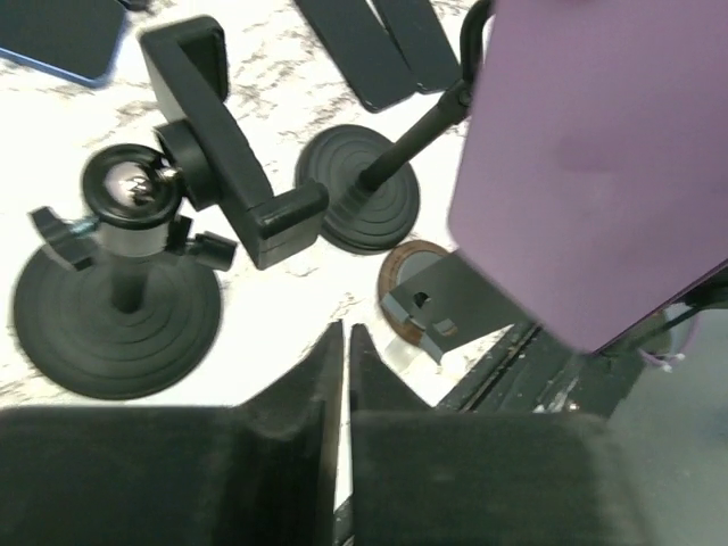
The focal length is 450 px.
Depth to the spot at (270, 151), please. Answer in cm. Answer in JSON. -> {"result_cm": 34.8}
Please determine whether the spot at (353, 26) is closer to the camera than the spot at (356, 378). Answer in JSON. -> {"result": false}
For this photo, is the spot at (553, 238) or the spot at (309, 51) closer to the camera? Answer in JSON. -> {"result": "spot at (553, 238)"}
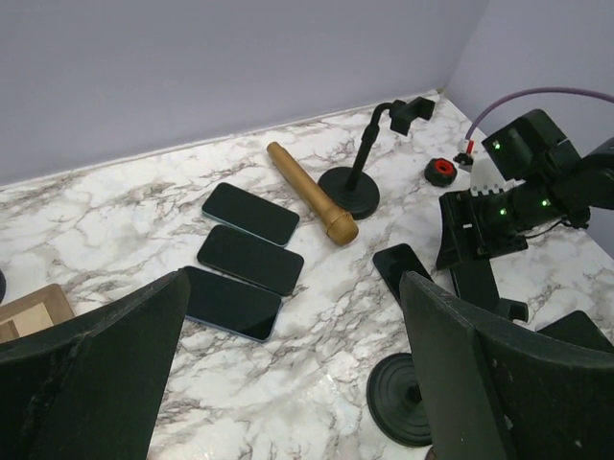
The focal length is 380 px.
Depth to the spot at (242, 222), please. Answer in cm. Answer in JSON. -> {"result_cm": 58.1}
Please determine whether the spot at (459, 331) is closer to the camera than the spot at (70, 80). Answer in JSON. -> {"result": true}
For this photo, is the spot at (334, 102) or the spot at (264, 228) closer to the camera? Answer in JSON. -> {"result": "spot at (264, 228)"}
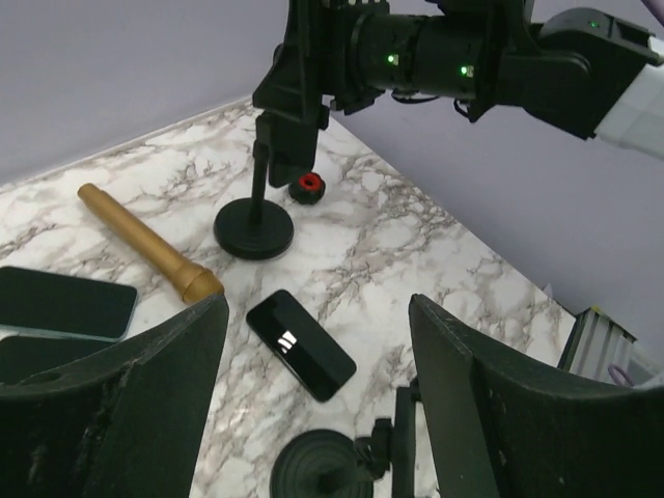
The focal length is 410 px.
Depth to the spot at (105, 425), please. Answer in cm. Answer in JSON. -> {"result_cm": 7.1}
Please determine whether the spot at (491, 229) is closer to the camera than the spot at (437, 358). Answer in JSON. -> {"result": false}
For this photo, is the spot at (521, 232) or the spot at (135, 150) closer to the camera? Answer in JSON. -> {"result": "spot at (135, 150)"}
